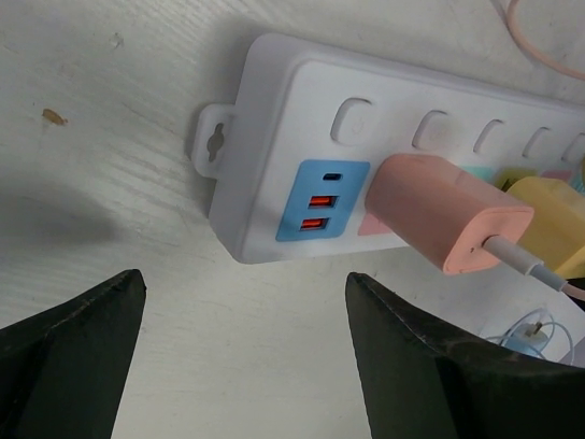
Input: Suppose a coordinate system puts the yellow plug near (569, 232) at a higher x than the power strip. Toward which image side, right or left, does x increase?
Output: right
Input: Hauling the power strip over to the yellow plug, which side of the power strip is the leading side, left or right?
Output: right
